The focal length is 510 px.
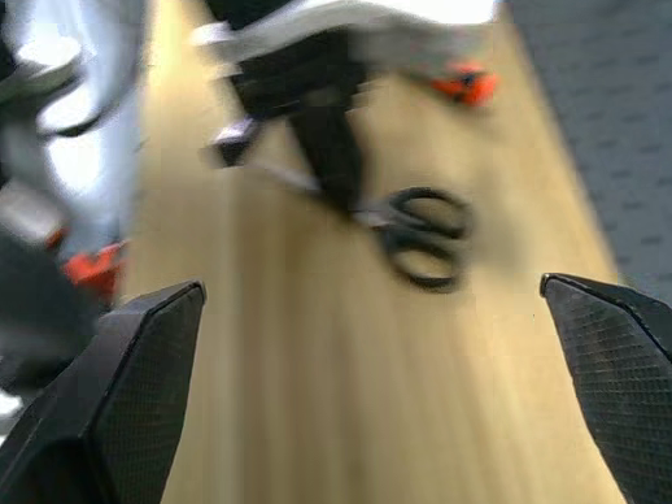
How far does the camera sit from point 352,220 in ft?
0.96

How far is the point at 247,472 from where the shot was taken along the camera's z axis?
0.733 feet

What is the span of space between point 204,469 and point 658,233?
0.25m

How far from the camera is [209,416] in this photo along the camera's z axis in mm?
233

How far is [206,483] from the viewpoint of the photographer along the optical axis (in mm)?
219

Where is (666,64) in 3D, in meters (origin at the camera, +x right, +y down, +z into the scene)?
(0.177, -0.101, 0.277)

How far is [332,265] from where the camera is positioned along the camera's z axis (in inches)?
10.89

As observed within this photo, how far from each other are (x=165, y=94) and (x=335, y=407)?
22.8 cm

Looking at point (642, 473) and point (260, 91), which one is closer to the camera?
point (642, 473)

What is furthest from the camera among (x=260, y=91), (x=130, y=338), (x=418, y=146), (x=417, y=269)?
(x=418, y=146)

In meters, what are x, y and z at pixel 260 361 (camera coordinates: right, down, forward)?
(-0.037, 0.053, 0.248)

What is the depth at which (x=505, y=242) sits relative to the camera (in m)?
0.30

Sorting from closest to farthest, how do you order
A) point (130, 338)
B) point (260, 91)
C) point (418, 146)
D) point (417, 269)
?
point (130, 338) < point (260, 91) < point (417, 269) < point (418, 146)

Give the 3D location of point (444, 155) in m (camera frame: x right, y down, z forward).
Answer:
(0.068, -0.061, 0.323)

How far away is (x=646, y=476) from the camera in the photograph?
0.07 meters

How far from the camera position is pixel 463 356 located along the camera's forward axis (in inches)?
10.16

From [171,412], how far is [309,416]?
0.532ft

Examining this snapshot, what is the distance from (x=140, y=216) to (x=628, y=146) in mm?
278

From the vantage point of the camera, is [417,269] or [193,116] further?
[193,116]

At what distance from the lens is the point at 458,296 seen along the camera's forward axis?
0.898ft

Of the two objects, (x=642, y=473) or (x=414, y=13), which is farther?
(x=414, y=13)

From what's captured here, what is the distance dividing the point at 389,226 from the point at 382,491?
0.13m

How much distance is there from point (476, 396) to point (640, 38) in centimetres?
22.2
